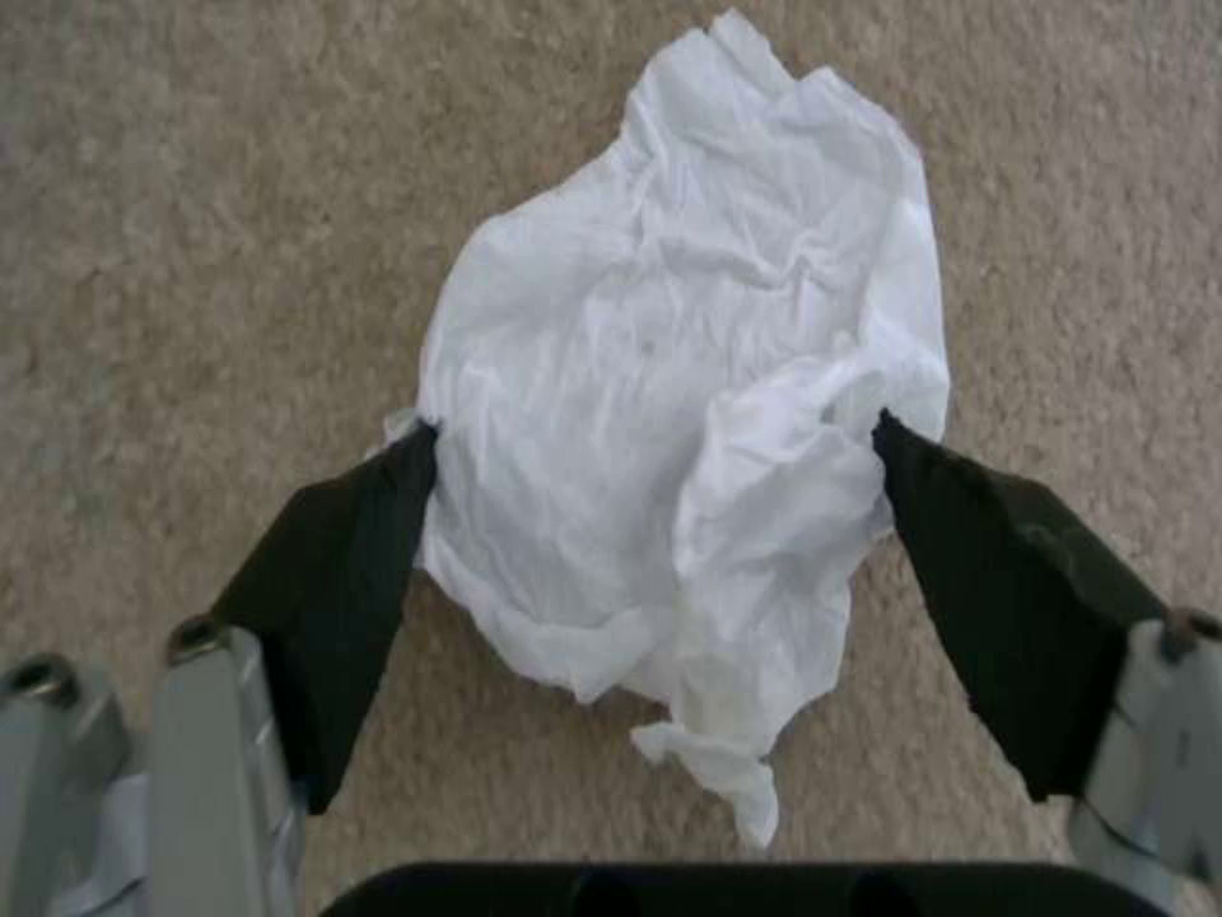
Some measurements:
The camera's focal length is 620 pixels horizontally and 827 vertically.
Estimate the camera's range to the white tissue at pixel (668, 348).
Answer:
Approx. 13.5 cm.
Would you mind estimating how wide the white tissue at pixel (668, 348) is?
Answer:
Approx. 9.5 cm.
